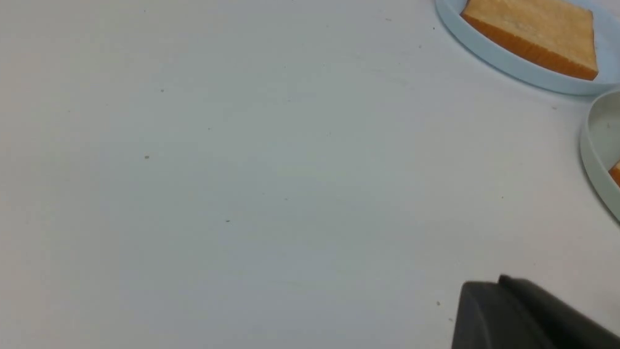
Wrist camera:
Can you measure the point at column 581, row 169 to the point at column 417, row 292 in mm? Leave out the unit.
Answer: 180
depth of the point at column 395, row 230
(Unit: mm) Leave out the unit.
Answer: 293
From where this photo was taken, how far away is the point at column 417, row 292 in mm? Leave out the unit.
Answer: 269
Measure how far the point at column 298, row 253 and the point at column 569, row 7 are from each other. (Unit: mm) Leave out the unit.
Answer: 394
